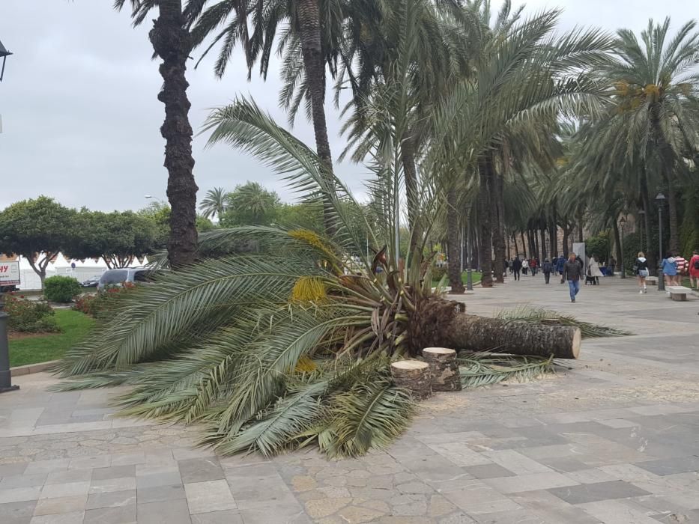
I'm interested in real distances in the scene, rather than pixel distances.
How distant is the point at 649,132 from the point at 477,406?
23303mm

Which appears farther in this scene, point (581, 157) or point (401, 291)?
point (581, 157)

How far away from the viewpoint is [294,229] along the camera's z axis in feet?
30.4

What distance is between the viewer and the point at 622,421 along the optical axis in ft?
17.7

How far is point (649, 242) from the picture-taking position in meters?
30.3

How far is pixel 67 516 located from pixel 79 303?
1633 cm

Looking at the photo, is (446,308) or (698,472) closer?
(698,472)

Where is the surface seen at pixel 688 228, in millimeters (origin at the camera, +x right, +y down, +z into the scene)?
(16779, -1652, 31797)

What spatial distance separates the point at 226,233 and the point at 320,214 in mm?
1847

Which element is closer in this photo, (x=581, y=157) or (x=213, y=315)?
(x=213, y=315)

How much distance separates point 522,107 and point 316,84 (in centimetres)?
817

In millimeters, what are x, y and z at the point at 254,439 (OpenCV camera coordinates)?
(-720, 1346, 4855)

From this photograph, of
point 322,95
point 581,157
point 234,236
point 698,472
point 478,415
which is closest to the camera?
point 698,472

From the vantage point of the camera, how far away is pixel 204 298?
25.1 ft

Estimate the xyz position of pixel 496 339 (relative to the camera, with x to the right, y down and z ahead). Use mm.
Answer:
(1802, 952, 7875)

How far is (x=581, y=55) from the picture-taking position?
28.6ft

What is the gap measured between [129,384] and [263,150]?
358 cm

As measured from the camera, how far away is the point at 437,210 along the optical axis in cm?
876

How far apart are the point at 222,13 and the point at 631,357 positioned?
1301 centimetres

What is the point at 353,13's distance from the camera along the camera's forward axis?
58.9 ft

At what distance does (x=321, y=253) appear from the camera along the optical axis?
8.98 meters

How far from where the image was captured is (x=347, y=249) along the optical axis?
9.46 meters

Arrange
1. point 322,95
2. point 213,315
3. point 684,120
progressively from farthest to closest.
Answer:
point 684,120 → point 322,95 → point 213,315
